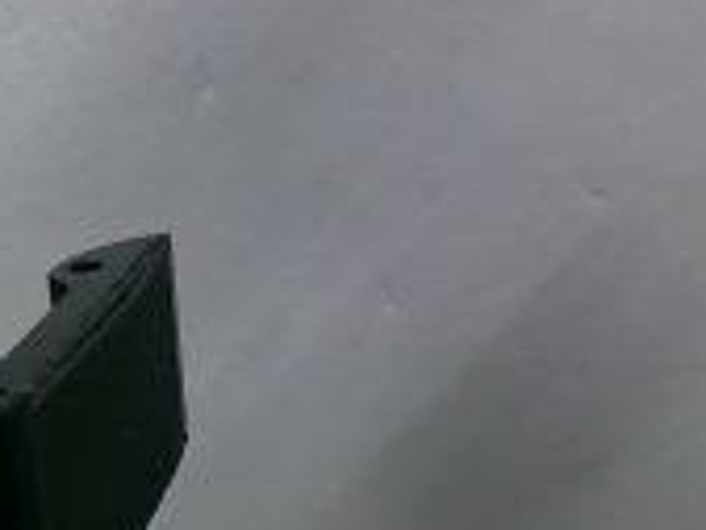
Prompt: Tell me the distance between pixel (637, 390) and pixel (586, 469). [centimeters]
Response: 1.5 cm

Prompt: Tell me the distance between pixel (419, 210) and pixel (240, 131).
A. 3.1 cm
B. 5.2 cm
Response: A. 3.1 cm

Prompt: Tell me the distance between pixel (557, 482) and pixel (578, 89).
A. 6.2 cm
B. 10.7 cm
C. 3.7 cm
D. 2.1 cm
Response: A. 6.2 cm

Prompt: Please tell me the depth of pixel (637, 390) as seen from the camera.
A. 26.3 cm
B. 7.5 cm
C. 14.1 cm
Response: C. 14.1 cm

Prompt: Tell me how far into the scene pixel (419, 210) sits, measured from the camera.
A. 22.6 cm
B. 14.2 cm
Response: B. 14.2 cm

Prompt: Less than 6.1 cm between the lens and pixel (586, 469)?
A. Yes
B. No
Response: B. No

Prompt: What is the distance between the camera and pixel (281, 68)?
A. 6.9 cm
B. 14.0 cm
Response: B. 14.0 cm

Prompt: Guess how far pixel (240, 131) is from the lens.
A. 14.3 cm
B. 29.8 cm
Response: A. 14.3 cm

